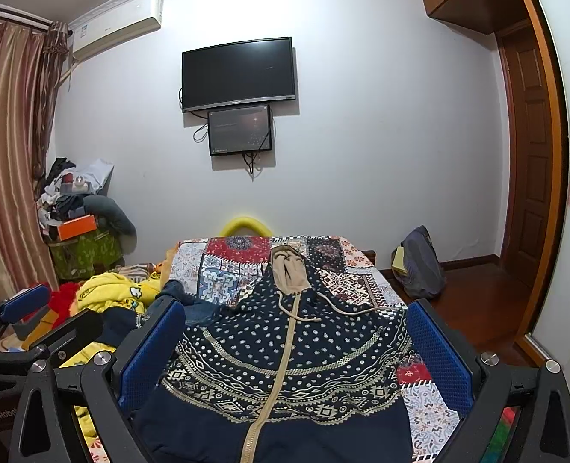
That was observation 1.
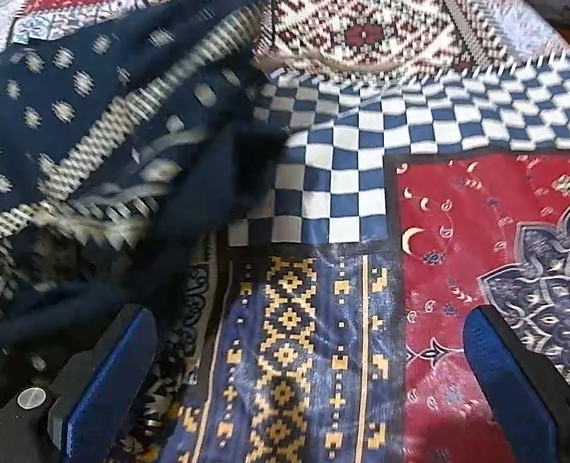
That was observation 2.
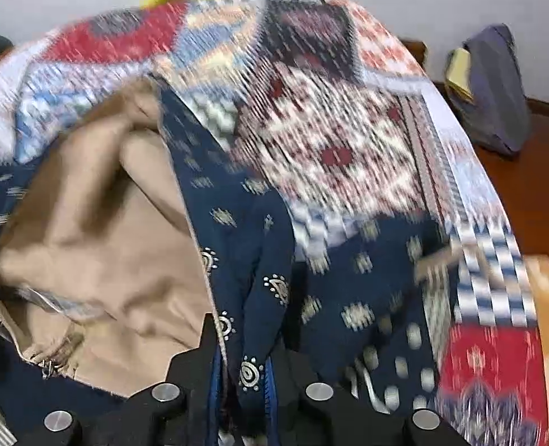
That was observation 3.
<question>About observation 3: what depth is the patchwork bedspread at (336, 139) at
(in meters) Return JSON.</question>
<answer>{"estimate_m": 0.36}</answer>
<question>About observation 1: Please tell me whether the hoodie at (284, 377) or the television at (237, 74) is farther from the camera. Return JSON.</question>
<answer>{"estimate": "television"}</answer>
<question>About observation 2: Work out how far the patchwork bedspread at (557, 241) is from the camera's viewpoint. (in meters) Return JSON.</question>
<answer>{"estimate_m": 0.17}</answer>
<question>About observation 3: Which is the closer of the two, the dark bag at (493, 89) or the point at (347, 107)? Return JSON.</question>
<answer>{"estimate": "point at (347, 107)"}</answer>
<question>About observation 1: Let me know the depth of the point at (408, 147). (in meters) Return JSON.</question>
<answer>{"estimate_m": 1.52}</answer>
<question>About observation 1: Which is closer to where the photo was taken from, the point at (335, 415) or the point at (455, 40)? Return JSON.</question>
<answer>{"estimate": "point at (335, 415)"}</answer>
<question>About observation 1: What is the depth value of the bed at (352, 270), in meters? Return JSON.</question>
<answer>{"estimate_m": 0.87}</answer>
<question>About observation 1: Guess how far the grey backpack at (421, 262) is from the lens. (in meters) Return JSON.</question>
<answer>{"estimate_m": 1.48}</answer>
